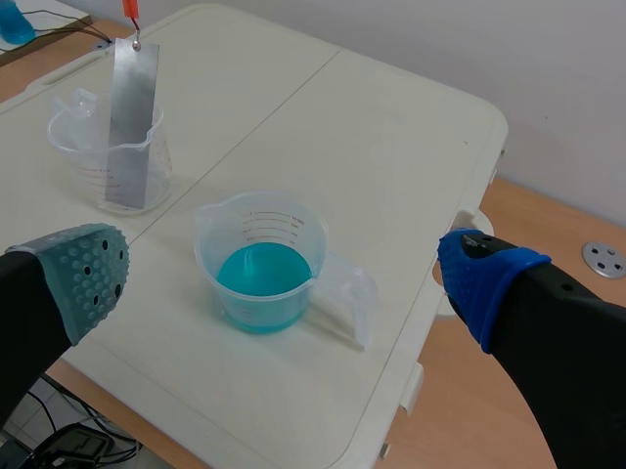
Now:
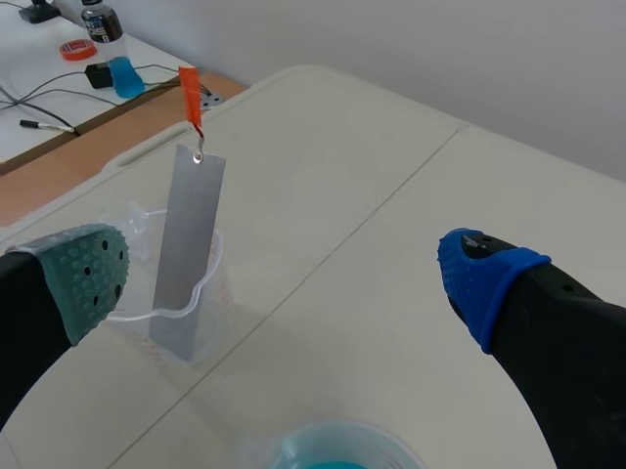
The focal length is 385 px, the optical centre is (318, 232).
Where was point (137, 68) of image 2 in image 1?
[24, 13]
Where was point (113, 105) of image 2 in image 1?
[3, 50]
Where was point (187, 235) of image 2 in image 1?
[133, 106]
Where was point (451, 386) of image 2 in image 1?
[335, 209]
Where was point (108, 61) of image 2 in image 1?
out of view
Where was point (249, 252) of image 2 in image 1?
[178, 142]
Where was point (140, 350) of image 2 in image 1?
[98, 210]
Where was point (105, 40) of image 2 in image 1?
out of view
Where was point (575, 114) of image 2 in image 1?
[424, 44]
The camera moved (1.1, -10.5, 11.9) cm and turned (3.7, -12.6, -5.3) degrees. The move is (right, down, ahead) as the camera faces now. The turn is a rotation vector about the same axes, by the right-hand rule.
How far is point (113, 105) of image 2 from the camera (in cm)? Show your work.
Same point in image 1: (3, 50)
Lens distortion: too large to triangulate
Estimated depth ≈ 89.1 cm
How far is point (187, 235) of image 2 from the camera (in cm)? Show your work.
Same point in image 1: (133, 106)
Lens distortion: small
Without the rotation = (133, 106) rotated by (-3.7, 12.6, 5.3) degrees = (241, 130)
Disparity in y = 130 − 235 = -105 px
Pixels from centre = 130 − 232 = -102 px
Depth = (focal length × move down − pixels from centre × move ahead) ÷ disparity = (385 × (-10.5) − (-102) × 11.9) ÷ (-105) = (-4042.5 − (-1213.8)) ÷ (-105) = -2828.7 ÷ (-105) = 26.9 cm
